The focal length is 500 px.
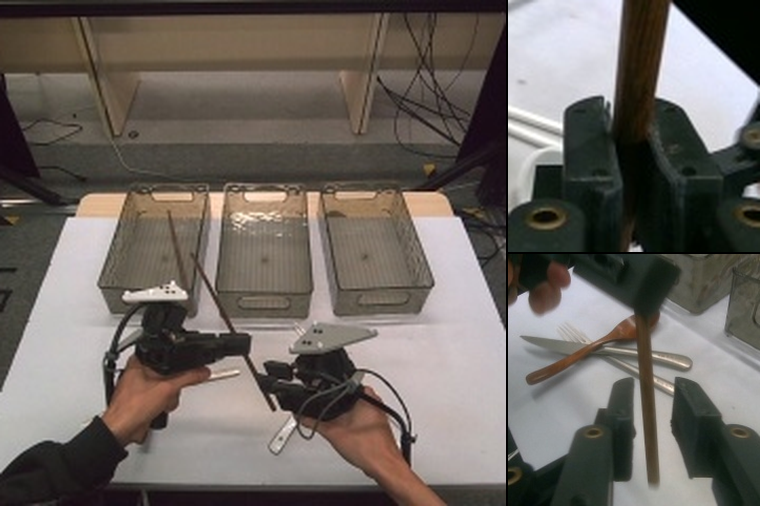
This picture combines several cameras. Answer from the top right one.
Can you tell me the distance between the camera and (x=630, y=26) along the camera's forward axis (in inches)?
3.12

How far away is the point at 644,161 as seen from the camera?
0.302 ft

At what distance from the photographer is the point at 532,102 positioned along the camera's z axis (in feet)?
1.029

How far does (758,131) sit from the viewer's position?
166mm

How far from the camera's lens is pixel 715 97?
46.4 cm

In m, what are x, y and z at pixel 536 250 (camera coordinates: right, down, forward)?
(-0.013, 0.016, 0.063)

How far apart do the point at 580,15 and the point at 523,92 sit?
0.119m

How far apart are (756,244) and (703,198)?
13mm

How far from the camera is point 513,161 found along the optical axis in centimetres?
27.6

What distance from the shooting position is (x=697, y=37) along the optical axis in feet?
1.669

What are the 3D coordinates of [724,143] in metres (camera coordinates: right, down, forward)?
(0.074, 0.014, 0.429)

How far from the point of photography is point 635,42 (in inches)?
3.16

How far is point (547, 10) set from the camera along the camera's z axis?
38.0cm

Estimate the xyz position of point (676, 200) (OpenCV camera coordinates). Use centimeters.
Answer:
(0.6, 1.1, 7.8)
